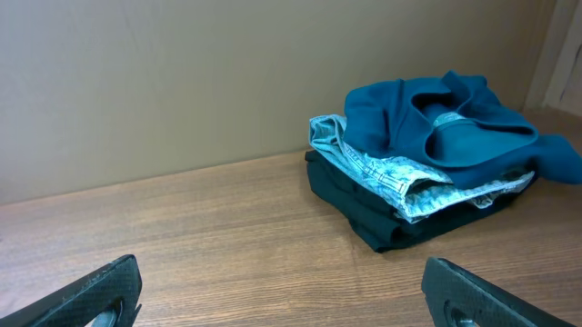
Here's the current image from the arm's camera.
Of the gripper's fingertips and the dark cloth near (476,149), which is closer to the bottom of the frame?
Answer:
the gripper's fingertips
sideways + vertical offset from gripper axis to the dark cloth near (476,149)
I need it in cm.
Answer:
right: 19.6 centimetres; down: 4.4 centimetres
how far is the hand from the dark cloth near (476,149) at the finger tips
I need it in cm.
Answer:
29.4 centimetres
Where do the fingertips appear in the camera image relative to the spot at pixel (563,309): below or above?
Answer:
above
